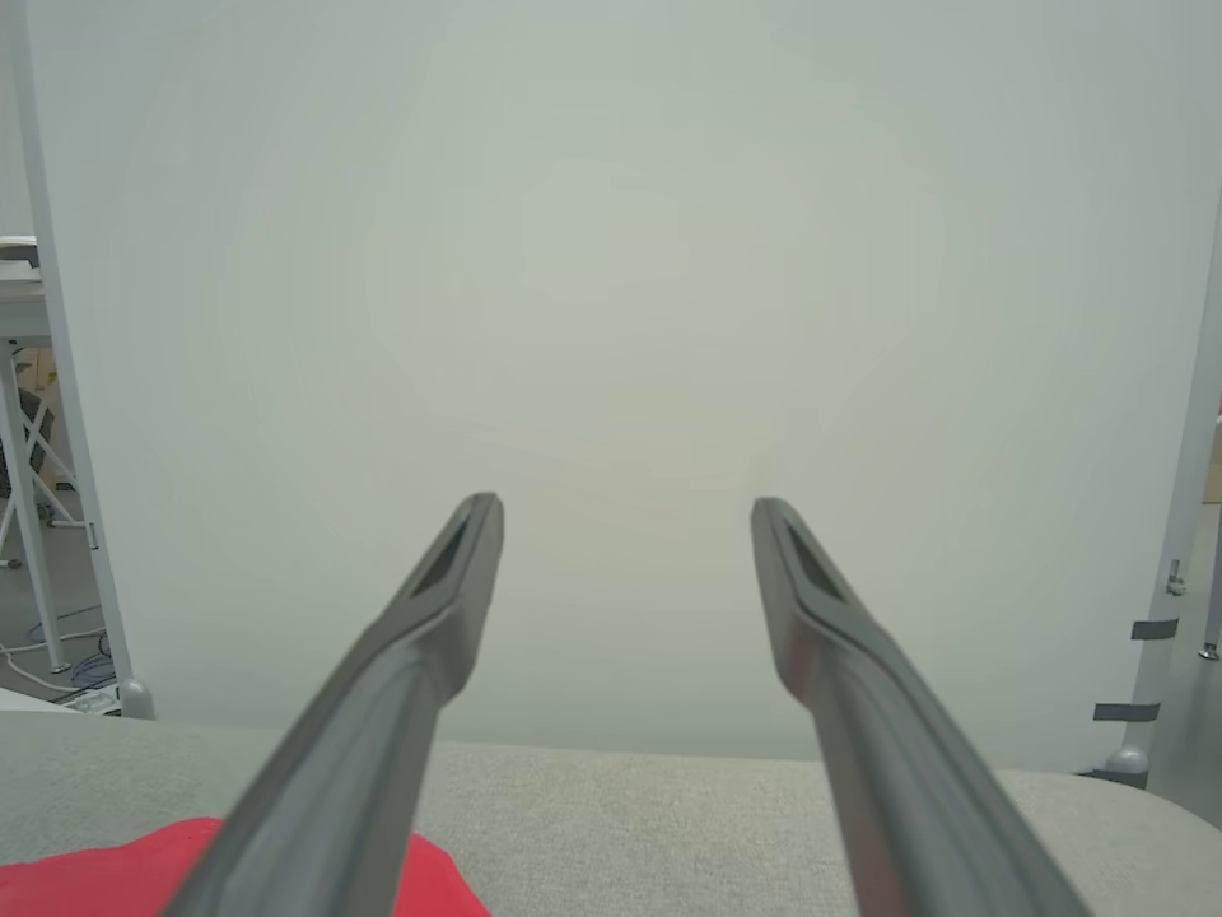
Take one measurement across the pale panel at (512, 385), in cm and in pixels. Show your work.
True size ≈ 120.4 cm
Endpoints: (78, 385), (1216, 385)
Apparent size = 1216 − 78 = 1138 px
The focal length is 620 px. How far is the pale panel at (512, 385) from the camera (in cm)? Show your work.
Depth = focal length × true size ÷ apparent size = 620 × 120.4 ÷ 1138 = 65.6 cm
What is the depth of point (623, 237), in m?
0.608
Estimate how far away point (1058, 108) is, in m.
0.539
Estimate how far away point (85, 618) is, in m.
1.564
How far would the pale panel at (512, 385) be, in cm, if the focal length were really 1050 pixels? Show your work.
Depth = focal length × true size ÷ apparent size = 1050 × 120.4 ÷ 1138 = 111.1 cm
